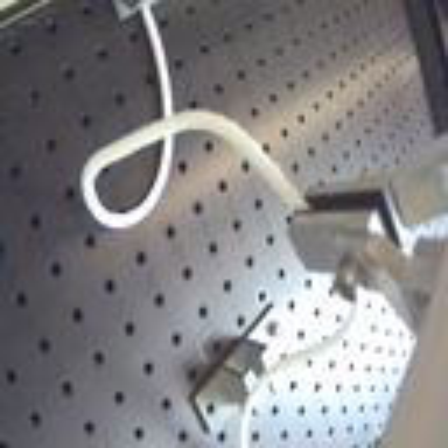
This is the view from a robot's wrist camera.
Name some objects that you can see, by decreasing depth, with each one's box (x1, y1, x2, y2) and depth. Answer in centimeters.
- metal bracket: [189, 304, 273, 430], 26.1 cm
- white cable: [98, 4, 175, 228], 22.7 cm

